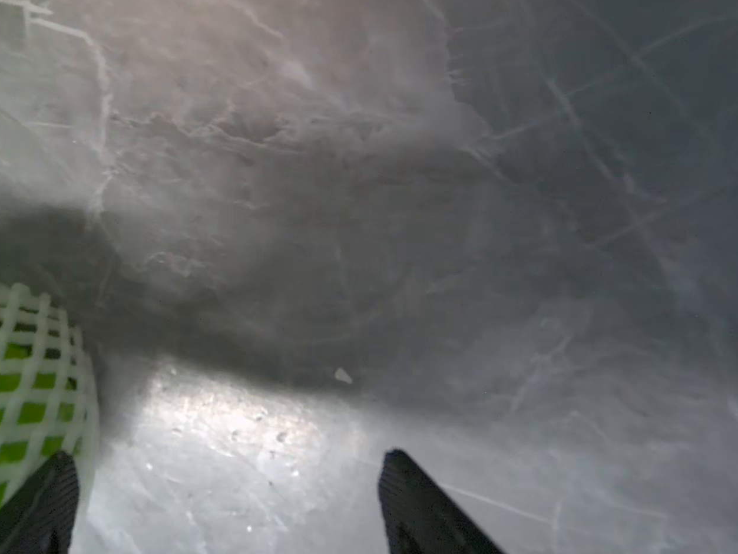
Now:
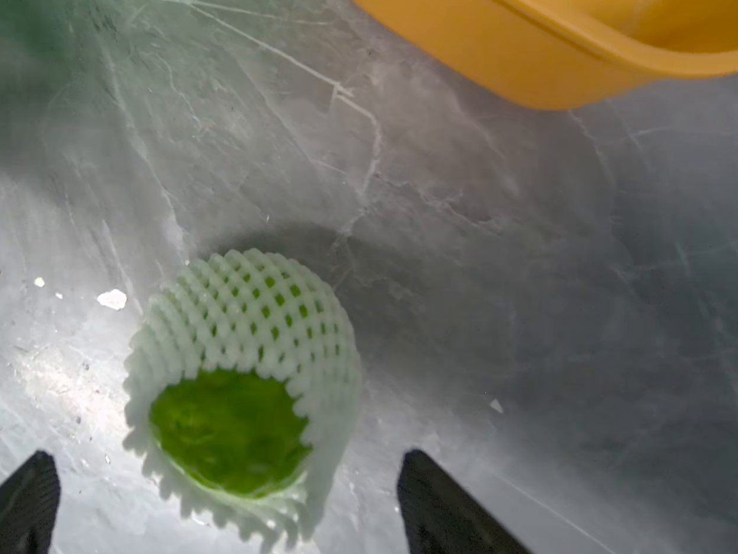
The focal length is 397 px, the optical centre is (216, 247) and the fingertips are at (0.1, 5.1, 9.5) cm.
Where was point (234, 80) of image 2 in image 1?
out of view
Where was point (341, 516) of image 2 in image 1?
[186, 552]
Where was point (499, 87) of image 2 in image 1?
out of view
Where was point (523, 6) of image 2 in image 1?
out of view
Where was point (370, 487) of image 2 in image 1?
[211, 511]
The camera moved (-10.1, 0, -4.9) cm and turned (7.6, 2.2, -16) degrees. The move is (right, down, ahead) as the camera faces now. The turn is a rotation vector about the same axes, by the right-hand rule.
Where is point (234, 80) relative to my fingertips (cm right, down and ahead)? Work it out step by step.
Match in image 1: out of view, so can't triangulate
Estimated depth ≈ 18.5 cm
Right of the camera ≈ 0.8 cm
Down from the camera ≈ -7.3 cm
From the fingertips = (right, down, depth) - fingertips = (0.8, -7.3, 18.5) - (0.1, 5.1, 9.5) = (0.7, -12.4, 9.0) cm
Is that point where the fingertips would close? no
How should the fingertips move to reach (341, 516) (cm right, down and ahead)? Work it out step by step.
Match in image 1: (186, 552)
Lens distortion: small
Without the rotation = (186, 552) rotated by (-7.6, -2.2, 16) degrees = (64, 622)
Shift in x = 64 - 341 = -277 px
Pixels from centre = 64 - 216 = -152 px
Depth = (focal length × move right - pixels from centre × move ahead) / shift = (397 × (-10.1) - (-152) × (-4.9)) / (-277) = (-4009.7 - 744.8) / (-277) = -4754.5 / (-277) = 17.2 cm
Right of the camera ≈ 5.4 cm
Down from the camera ≈ 10.9 cm
From the fingertips = (right, down, depth) - fingertips = (5.4, 10.9, 17.2) - (0.1, 5.1, 9.5) = (5.3, 5.8, 7.7) cm
Is that point where the fingertips would close? no
